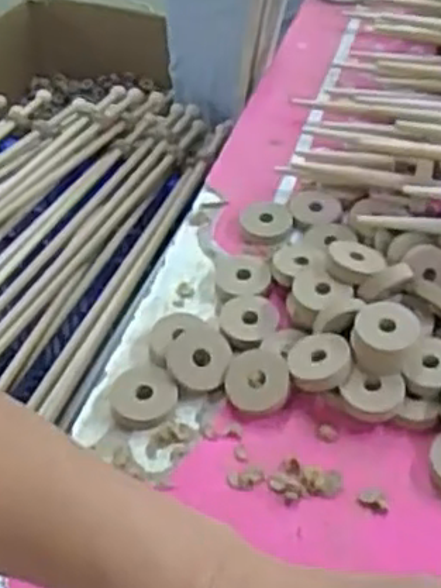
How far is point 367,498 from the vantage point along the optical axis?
44.5cm

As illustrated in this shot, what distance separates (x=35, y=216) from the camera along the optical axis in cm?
102.4

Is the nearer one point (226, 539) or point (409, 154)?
point (226, 539)

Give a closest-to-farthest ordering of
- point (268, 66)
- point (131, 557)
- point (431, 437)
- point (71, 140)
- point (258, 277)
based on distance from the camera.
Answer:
point (131, 557)
point (431, 437)
point (258, 277)
point (268, 66)
point (71, 140)

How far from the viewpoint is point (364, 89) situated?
2.193 feet

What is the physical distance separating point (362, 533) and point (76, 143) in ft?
2.36

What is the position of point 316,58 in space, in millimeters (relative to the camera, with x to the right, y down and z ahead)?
(82, -203, 737)

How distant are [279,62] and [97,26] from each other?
0.83 m

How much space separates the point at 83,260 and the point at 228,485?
1.814 feet

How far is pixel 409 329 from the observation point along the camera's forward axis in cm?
47.4

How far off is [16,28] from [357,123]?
42.43 inches

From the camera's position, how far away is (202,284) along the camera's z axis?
551 millimetres

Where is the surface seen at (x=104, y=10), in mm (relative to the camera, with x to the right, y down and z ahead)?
(-199, -483, 1470)

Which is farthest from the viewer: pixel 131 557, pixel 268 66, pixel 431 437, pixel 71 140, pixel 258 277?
pixel 71 140

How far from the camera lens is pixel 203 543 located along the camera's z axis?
33.8cm

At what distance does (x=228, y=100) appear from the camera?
1.09 meters

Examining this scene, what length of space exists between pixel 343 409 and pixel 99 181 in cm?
61.9

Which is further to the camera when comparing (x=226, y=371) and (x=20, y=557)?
(x=226, y=371)

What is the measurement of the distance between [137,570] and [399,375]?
0.20 m

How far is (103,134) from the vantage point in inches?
41.07

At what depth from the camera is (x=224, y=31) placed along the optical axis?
0.97 m

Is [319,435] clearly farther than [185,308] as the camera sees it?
No

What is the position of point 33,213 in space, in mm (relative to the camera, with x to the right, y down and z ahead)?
(-214, -93, 1018)
